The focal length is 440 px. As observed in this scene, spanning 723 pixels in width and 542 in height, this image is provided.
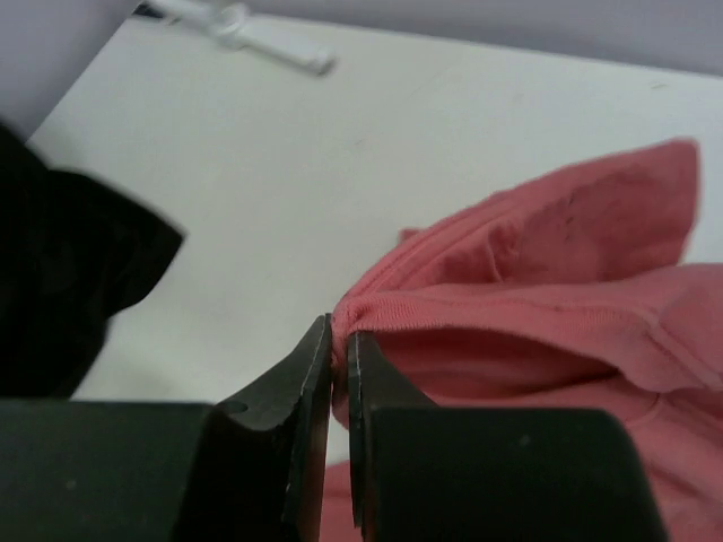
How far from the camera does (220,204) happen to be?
510mm

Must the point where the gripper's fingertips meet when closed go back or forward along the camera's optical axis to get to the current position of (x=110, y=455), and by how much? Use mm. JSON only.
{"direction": "back", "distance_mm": 118}

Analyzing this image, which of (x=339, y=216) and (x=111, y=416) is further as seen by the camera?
(x=339, y=216)

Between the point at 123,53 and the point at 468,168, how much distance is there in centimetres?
58.5

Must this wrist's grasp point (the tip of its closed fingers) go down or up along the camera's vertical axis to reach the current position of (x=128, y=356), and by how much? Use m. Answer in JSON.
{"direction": "down", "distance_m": 0.066}

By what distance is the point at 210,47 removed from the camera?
0.634m

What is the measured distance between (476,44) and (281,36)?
0.250m

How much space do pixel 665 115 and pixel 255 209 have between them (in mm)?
425

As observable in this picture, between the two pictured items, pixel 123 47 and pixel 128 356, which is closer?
pixel 128 356

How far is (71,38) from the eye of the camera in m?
0.691

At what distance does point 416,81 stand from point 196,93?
30.5cm

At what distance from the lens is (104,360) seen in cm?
46.3

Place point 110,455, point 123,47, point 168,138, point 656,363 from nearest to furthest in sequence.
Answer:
point 110,455
point 656,363
point 168,138
point 123,47

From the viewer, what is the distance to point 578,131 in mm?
435

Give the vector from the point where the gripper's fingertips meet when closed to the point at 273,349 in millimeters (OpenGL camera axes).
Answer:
(-78, -52, -273)

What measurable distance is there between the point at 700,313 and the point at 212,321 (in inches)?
15.70

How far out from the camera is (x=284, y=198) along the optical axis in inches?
19.36

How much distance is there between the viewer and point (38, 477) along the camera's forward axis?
31 millimetres

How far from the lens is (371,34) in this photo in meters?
0.563

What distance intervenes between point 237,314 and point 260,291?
32mm

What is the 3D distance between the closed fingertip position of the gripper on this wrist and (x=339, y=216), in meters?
0.326

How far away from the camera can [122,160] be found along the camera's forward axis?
58.3 cm

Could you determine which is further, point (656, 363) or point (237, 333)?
point (237, 333)

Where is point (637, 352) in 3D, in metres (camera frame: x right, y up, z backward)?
(0.118, -0.032, -0.188)

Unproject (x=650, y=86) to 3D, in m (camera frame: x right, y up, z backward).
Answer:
(0.287, 0.191, -0.436)

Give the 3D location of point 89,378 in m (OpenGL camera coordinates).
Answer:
(-0.285, -0.106, -0.458)

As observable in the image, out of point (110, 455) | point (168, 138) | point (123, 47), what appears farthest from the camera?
point (123, 47)
